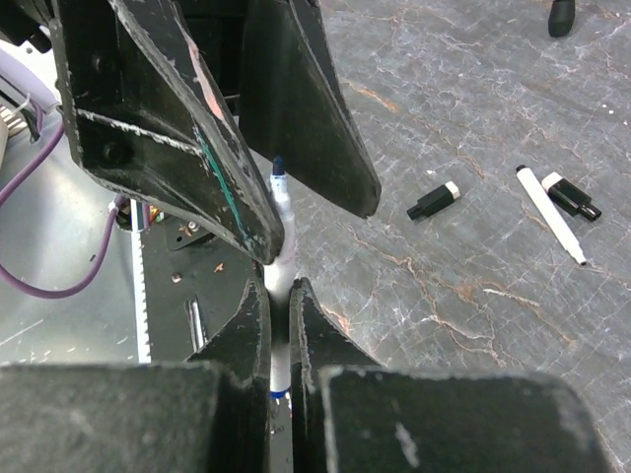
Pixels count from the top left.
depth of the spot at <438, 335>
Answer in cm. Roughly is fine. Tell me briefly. The depth is 29 cm.
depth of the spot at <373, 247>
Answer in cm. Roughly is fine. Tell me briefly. The depth is 34 cm.
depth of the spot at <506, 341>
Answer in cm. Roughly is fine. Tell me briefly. The depth is 27 cm.
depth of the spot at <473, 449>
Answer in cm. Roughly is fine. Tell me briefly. The depth is 3 cm.
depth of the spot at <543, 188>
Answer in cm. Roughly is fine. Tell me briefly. The depth is 31 cm.
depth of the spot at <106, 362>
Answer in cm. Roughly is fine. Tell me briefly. The depth is 38 cm.
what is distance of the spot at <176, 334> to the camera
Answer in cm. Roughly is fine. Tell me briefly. Approximately 36 cm.
